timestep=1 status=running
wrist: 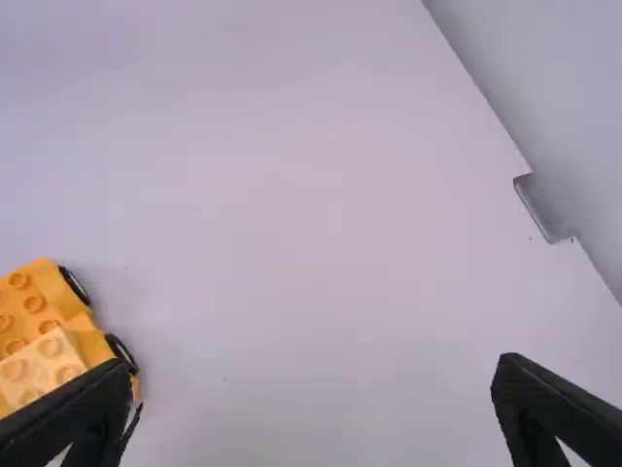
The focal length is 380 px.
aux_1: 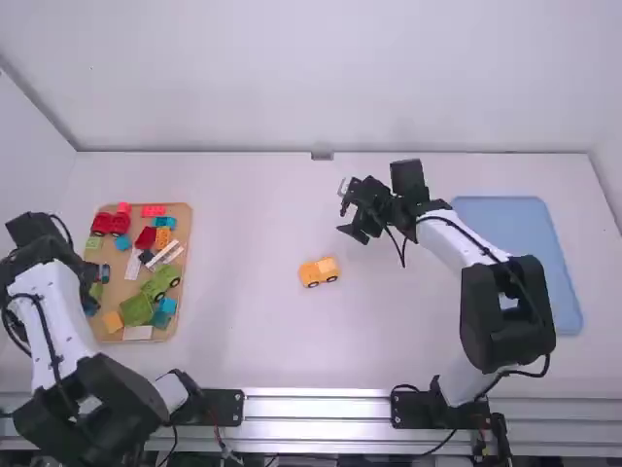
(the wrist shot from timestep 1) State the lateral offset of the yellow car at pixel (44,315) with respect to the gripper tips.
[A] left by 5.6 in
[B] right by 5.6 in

[A]

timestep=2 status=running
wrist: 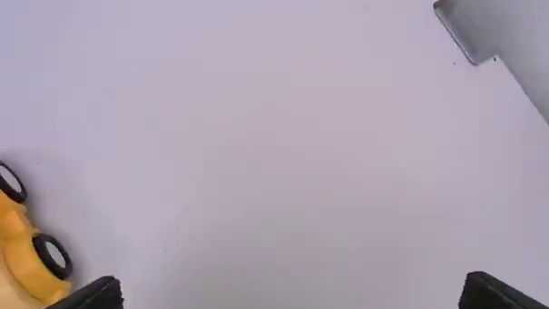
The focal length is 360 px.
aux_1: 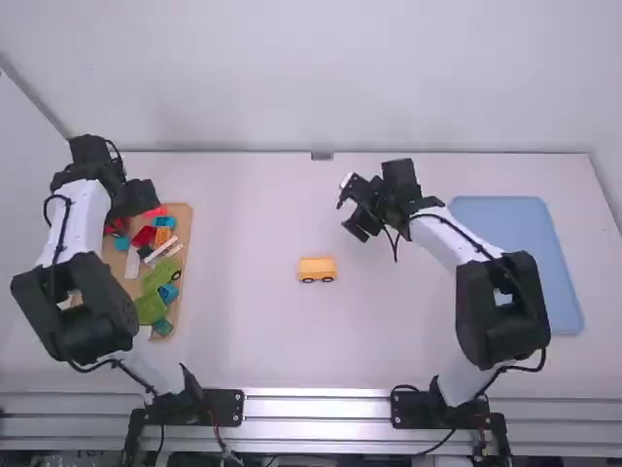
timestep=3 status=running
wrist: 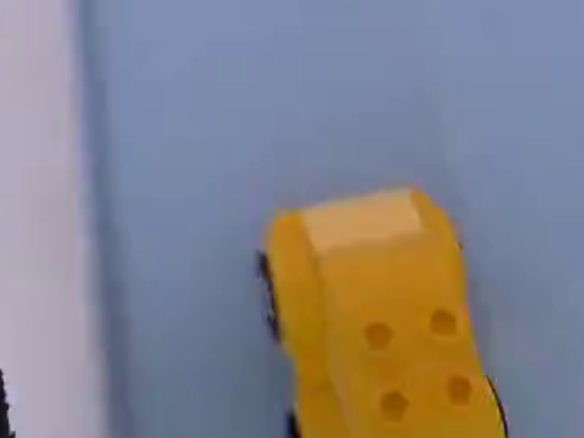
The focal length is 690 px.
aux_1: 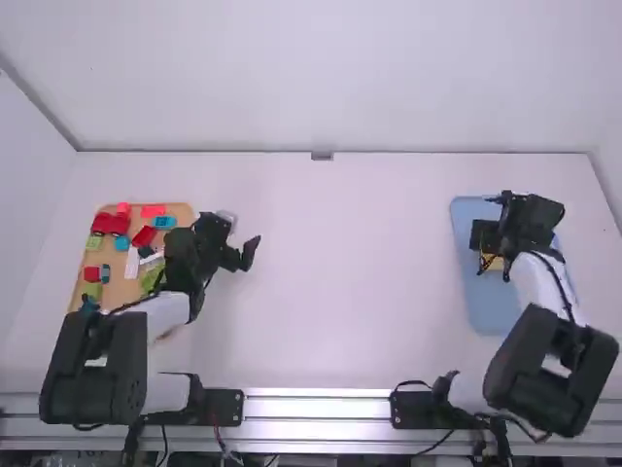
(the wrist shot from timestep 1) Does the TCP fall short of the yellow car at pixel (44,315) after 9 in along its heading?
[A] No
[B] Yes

[A]

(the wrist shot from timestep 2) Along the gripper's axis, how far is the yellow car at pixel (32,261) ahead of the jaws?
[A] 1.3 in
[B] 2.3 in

[B]

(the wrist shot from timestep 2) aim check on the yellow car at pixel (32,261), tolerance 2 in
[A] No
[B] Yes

[A]

